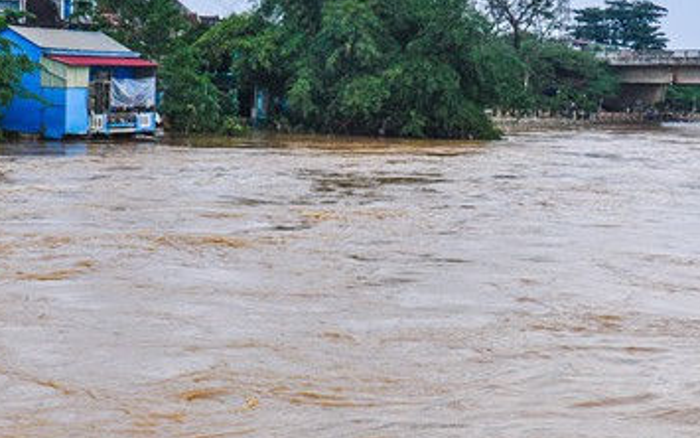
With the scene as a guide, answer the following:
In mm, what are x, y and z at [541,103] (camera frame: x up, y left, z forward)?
(6931, -11500, 65818)

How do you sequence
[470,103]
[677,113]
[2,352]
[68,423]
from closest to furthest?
[68,423], [2,352], [470,103], [677,113]

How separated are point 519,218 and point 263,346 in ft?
27.6

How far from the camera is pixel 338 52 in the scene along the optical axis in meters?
35.4

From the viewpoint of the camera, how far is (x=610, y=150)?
34.5m

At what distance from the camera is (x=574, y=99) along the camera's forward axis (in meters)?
66.6

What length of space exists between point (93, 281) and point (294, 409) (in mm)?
3872

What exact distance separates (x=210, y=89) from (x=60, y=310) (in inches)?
1073

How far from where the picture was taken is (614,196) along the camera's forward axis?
18.3 m

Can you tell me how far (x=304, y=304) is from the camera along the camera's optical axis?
320 inches

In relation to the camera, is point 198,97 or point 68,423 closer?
point 68,423

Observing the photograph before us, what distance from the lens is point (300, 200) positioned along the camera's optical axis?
1612 centimetres

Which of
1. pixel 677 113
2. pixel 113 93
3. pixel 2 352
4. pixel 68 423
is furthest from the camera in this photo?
pixel 677 113

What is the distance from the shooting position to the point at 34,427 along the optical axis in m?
4.93

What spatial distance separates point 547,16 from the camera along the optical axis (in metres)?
67.2

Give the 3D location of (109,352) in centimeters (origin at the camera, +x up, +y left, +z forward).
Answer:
(-79, 142, 641)

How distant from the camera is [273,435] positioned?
4971mm

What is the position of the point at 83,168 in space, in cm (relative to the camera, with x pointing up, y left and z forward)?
(93, 493, 2013)

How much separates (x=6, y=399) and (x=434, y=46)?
104ft

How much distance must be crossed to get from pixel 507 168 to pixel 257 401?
19.5m

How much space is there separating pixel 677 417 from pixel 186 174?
15.2 m

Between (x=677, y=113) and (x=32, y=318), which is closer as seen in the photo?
(x=32, y=318)
